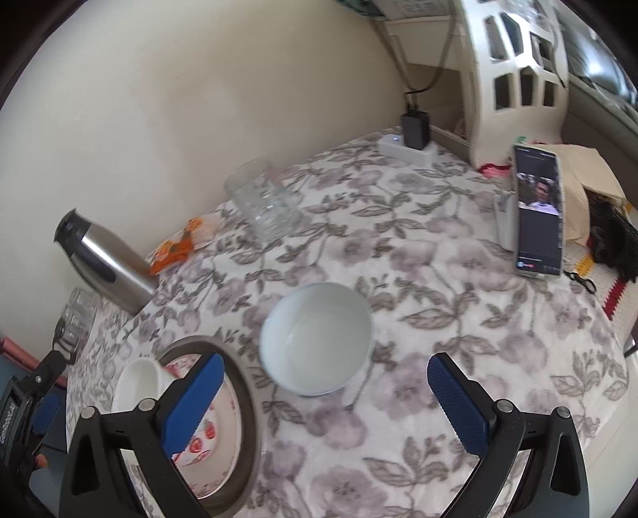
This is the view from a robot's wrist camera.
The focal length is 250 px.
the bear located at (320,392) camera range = Not found.
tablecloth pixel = (459,311)
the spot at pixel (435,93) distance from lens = 17.9 inches.
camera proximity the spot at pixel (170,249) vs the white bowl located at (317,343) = The white bowl located at (317,343).
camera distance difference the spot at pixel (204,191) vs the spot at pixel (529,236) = 12.5 inches.
